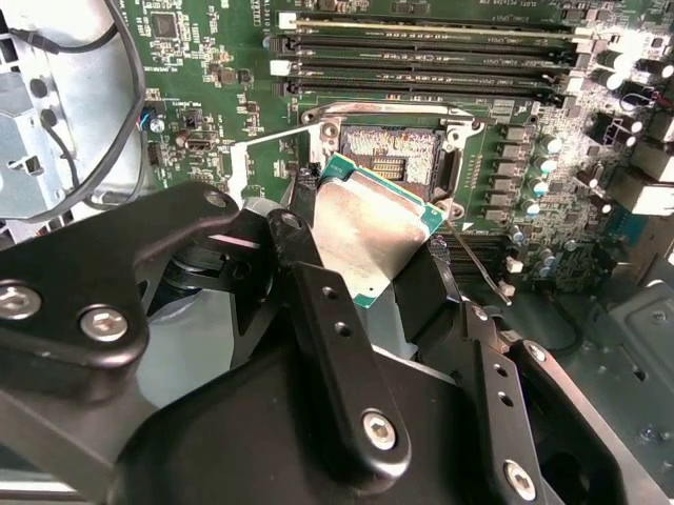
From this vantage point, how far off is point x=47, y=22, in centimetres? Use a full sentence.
Point x=47, y=22 is at a depth of 21.6 cm.
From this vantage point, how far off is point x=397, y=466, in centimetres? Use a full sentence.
Point x=397, y=466 is at a depth of 6.1 cm.
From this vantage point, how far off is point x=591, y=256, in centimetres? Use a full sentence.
Point x=591, y=256 is at a depth of 28.3 cm.
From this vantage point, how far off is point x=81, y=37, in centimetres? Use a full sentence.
Point x=81, y=37 is at a depth of 21.9 cm.
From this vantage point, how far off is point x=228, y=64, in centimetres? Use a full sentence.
Point x=228, y=64 is at a depth of 22.0 cm.
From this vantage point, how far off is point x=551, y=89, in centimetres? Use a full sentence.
Point x=551, y=89 is at a depth of 22.0 cm.
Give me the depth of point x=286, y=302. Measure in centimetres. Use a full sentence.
The camera sees point x=286, y=302 at a depth of 9.0 cm.
